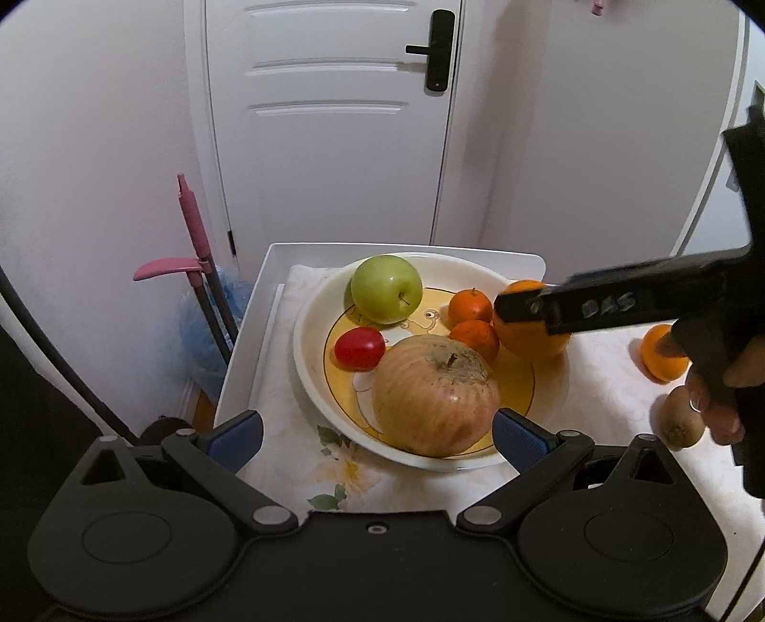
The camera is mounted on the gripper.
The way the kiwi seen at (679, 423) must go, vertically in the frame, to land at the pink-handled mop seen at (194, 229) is up.
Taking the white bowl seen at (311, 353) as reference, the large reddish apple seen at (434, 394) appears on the right side in the photo.
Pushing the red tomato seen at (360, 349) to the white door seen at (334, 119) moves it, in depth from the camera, farther
